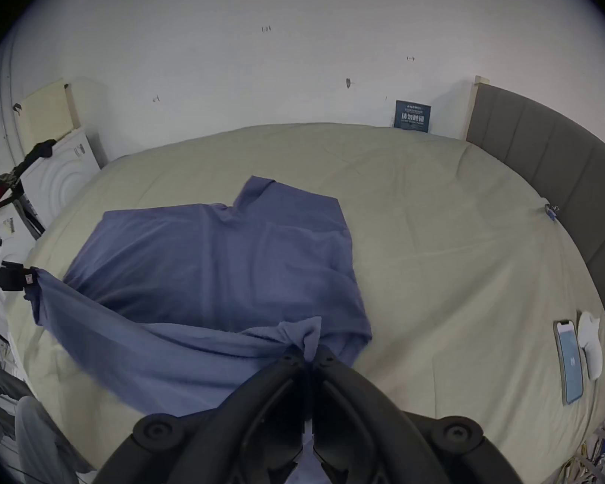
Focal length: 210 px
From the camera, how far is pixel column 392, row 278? about 25 centimeters
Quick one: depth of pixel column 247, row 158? about 55 centimeters
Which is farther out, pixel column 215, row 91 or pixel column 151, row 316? pixel column 215, row 91
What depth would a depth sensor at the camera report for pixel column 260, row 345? about 15 centimeters
